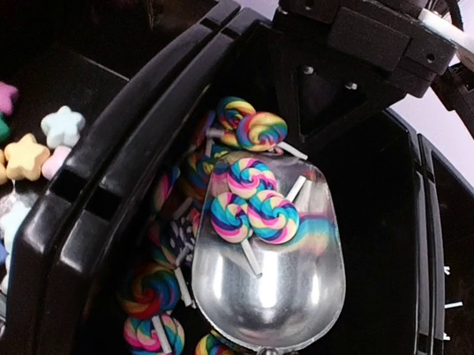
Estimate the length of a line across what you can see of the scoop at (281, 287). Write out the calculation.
Real span ≈ 5.7 cm
Edge pixels: (192, 287), (344, 287)
Apparent span = 344 - 192 = 152 px
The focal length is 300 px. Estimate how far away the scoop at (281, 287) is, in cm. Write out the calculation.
Depth = focal length * real span / apparent span = 300 * 5.7 / 152 = 11.2 cm
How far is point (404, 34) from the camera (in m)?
0.08
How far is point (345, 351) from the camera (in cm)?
12.0
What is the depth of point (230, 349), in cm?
12.7
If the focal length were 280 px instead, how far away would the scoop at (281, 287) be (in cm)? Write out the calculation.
Depth = focal length * real span / apparent span = 280 * 5.7 / 152 = 10.5 cm
